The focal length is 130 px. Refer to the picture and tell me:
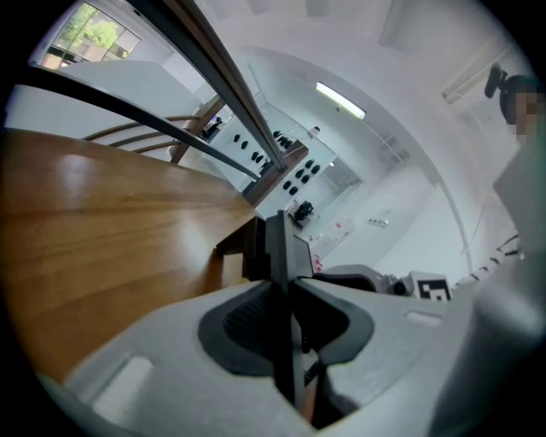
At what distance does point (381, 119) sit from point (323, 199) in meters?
3.708

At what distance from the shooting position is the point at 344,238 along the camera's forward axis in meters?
2.147

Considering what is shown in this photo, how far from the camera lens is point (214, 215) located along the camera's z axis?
253 millimetres

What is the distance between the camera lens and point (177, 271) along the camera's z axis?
0.111 m

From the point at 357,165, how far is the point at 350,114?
1395 millimetres

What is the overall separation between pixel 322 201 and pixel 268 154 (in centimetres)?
491.6

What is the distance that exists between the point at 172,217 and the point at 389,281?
1.058 feet

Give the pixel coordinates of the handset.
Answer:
(277,248)

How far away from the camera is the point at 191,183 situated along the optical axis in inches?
10.37

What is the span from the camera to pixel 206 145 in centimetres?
38.8

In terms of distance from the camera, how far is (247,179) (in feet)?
10.732

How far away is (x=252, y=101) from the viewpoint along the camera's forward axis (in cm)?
35.0

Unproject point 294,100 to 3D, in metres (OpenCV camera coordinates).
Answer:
(0.433, -3.232, 2.814)

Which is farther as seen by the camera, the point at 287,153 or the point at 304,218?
the point at 304,218

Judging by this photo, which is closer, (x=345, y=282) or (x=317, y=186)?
(x=345, y=282)

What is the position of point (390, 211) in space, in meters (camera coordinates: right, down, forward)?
(1.582, -0.083, 1.494)

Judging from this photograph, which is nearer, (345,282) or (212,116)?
(345,282)

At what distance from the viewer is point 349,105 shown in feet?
5.940
